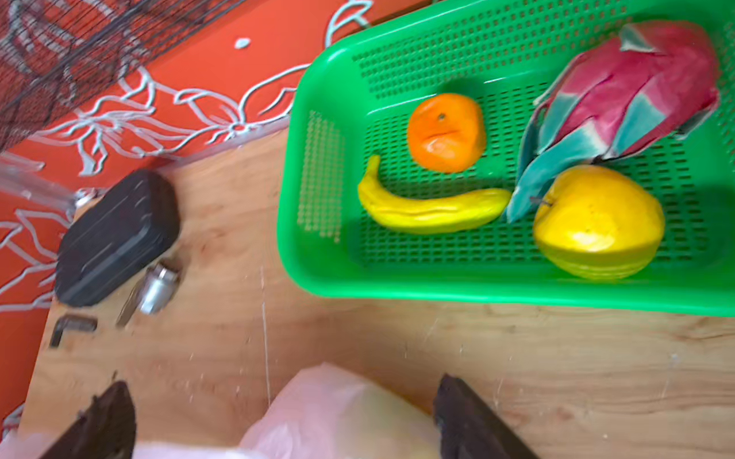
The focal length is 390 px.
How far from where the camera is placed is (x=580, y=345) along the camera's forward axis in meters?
0.358

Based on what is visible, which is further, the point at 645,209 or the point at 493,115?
the point at 493,115

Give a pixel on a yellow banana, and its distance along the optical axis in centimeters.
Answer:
(427, 208), 39.7 centimeters

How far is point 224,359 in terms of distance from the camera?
19.54 inches

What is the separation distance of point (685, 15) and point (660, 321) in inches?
8.92

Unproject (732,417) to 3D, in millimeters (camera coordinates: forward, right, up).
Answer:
(318, 228, -109)

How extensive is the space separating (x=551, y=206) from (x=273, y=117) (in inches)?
16.38

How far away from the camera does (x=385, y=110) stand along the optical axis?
1.605ft

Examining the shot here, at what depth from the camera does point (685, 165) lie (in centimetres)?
36.1

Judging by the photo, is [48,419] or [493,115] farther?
[48,419]

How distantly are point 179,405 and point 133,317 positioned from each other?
178 millimetres

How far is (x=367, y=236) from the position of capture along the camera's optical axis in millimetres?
455

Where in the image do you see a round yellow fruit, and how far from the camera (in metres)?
[596, 222], 0.306 metres

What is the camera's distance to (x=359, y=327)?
435mm

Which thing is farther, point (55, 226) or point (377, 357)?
point (55, 226)

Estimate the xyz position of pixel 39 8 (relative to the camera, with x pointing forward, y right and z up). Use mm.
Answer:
(355, -374, 235)

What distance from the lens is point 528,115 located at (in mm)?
416

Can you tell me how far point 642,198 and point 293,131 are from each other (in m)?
0.297

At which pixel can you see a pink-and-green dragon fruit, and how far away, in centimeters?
(631, 95), 30.9 centimeters

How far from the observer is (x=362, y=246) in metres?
0.454
